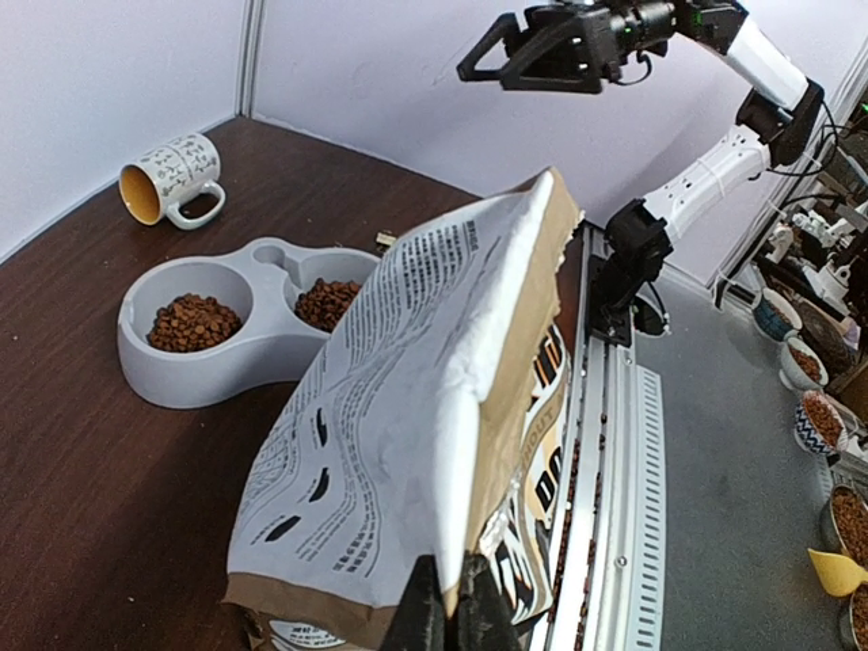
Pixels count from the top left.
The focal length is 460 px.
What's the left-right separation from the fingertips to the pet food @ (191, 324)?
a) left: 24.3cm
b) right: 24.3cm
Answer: a
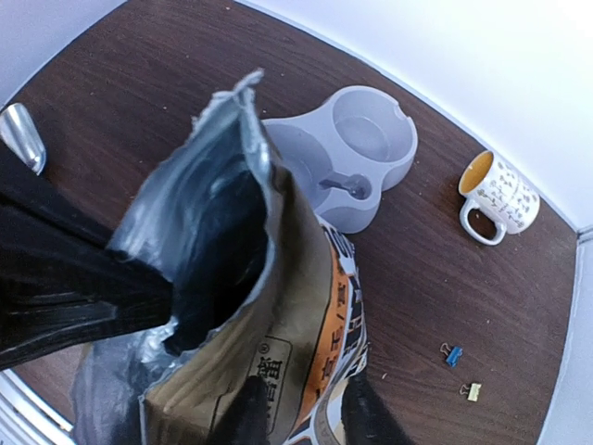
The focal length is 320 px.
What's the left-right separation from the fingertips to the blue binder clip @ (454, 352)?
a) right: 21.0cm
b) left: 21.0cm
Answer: a
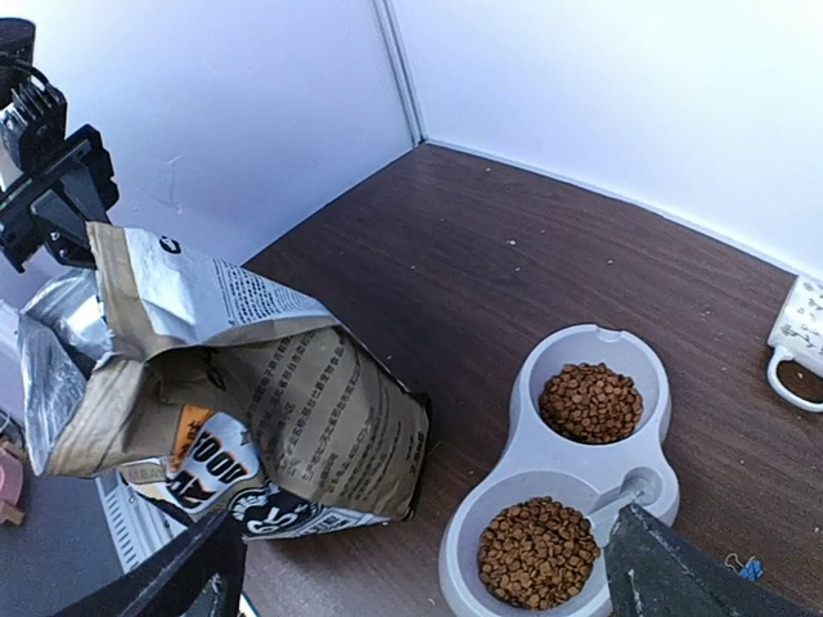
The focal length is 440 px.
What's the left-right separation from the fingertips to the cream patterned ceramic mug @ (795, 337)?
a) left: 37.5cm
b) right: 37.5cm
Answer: b
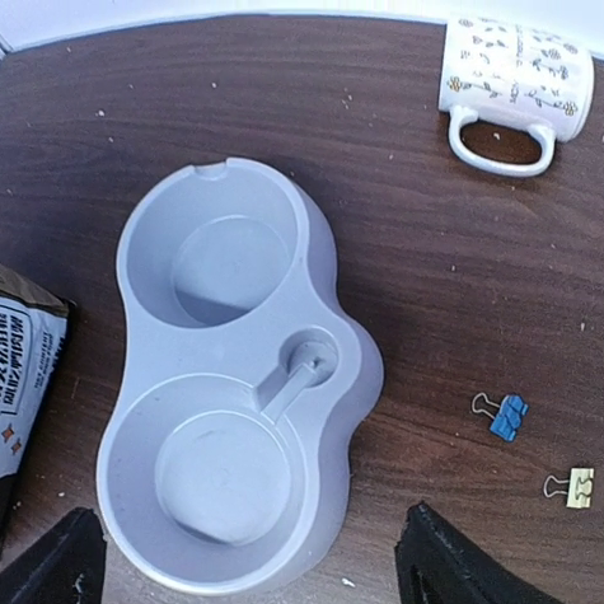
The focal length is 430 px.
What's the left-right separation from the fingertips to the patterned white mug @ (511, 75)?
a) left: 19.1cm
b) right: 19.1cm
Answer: b
